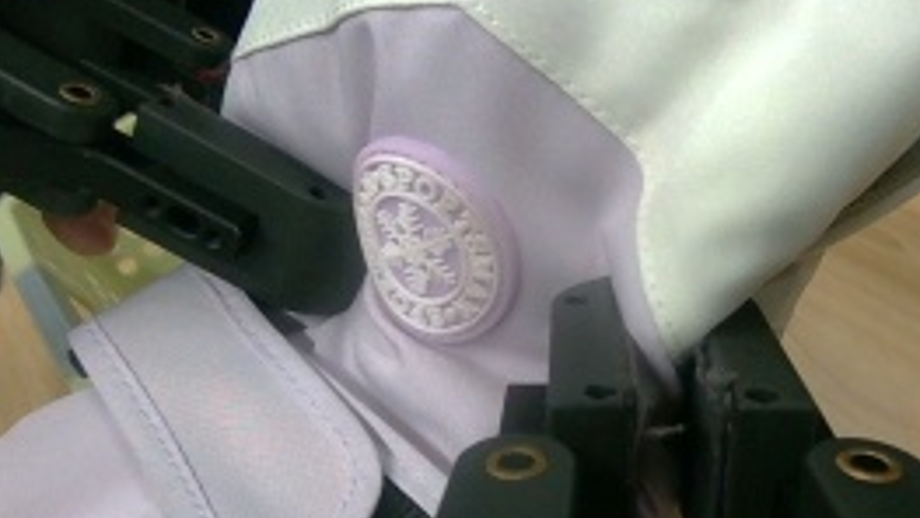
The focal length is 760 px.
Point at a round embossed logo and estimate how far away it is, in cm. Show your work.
Position in the image: (435, 253)
Opposite edges: (406, 142), (460, 338)
Apparent size = √((460 − 406)² + (338 − 142)²) = 203 px
Physical size ≈ 3.0 cm
Distance from the camera = focal length × physical size ÷ apparent size = 760 × 3.0 ÷ 203 = 11.2 cm
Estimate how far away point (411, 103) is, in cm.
9.9
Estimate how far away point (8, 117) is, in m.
0.110
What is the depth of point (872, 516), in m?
0.064
